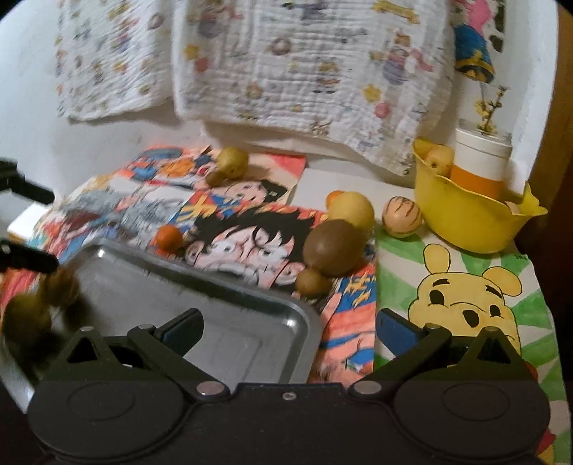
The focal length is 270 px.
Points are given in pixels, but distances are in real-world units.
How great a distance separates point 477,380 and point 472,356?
0.041 ft

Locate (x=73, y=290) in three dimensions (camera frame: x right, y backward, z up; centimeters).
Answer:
(-20.6, -19.1, -4.3)

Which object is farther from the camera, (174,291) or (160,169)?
(160,169)

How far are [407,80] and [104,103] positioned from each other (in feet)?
2.189

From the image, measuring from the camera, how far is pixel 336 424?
45 millimetres

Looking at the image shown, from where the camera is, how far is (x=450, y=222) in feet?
0.960

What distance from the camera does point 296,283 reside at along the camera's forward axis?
0.253m

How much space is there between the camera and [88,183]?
0.391 meters

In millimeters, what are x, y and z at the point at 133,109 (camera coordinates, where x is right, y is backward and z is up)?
(-343, -456, 301)

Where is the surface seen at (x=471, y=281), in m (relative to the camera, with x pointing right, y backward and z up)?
(0.223, -0.273, -0.043)

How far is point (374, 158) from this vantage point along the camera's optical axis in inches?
15.85

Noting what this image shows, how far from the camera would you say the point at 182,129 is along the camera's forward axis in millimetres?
501

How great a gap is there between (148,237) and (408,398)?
0.335 meters

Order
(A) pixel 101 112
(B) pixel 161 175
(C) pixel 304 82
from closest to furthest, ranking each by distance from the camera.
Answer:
(C) pixel 304 82
(B) pixel 161 175
(A) pixel 101 112

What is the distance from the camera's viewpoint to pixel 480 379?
1.96 inches

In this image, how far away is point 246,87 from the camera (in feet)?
1.285

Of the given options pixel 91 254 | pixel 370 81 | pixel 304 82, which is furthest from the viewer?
pixel 304 82

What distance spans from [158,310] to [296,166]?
351 mm

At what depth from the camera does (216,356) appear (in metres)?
0.197

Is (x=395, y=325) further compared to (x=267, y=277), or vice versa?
(x=267, y=277)

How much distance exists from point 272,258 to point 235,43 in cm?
35.9

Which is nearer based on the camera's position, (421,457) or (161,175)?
(421,457)

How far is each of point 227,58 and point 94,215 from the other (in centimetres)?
33.0
